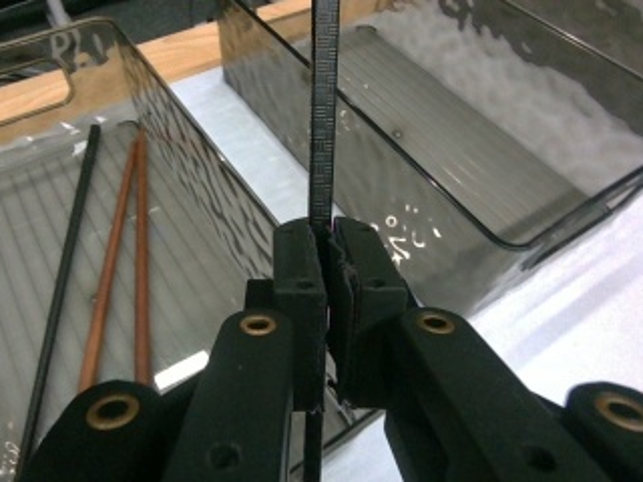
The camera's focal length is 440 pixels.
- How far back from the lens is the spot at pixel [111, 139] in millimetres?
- 288 mm
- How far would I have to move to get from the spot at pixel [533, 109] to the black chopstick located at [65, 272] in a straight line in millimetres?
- 311 mm
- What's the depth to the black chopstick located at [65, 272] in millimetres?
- 225 mm
